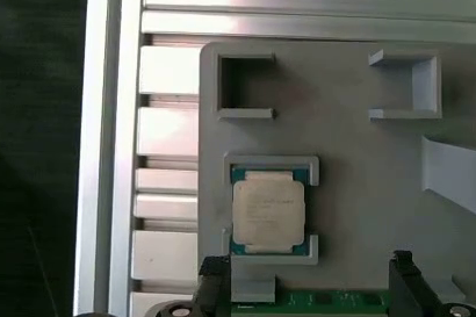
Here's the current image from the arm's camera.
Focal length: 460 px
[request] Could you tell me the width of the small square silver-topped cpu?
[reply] Around 43 mm.
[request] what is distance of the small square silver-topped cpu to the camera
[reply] Around 274 mm.
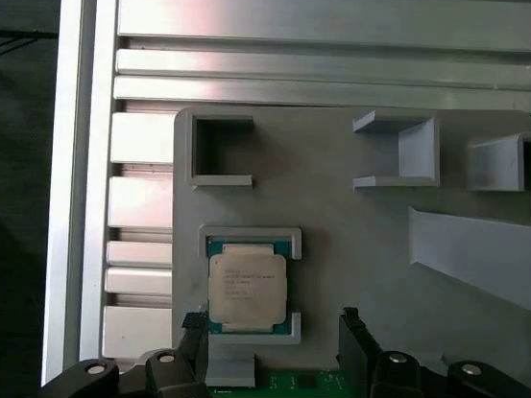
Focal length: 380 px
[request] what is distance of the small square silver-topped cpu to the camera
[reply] Around 210 mm.
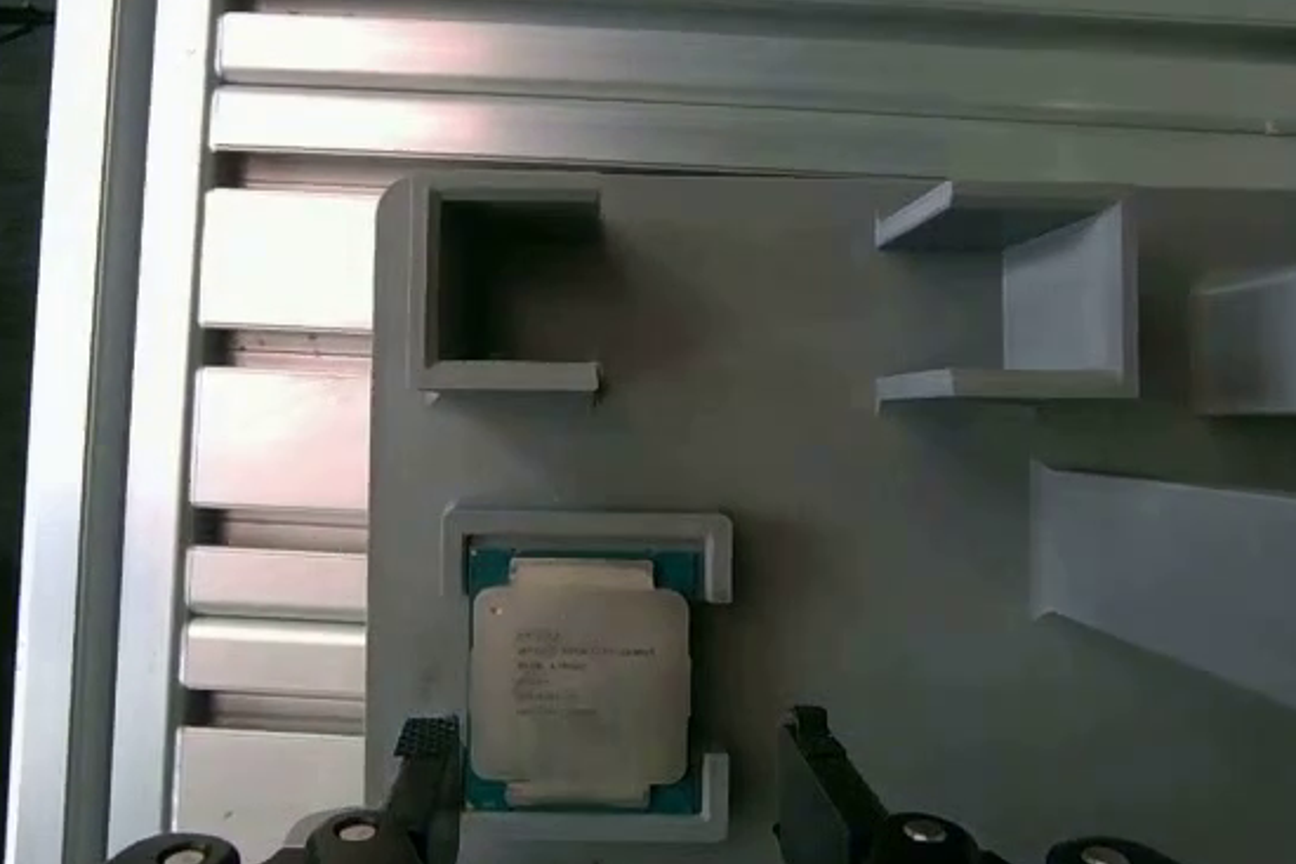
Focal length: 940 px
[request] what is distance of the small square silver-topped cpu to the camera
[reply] Around 182 mm.
